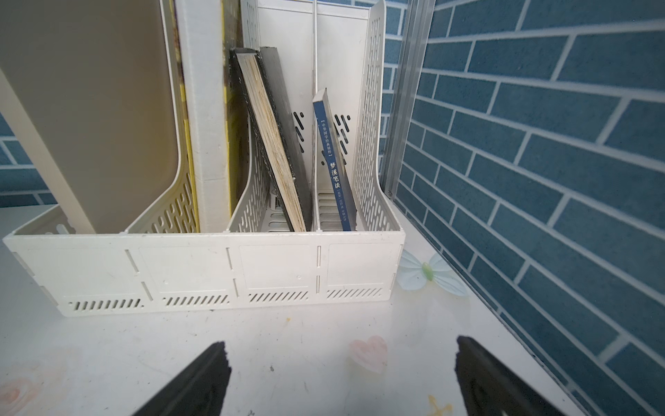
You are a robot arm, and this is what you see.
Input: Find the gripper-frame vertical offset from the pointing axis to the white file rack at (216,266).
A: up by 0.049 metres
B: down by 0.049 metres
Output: B
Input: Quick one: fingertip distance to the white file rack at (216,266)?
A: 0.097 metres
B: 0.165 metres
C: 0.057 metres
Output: B
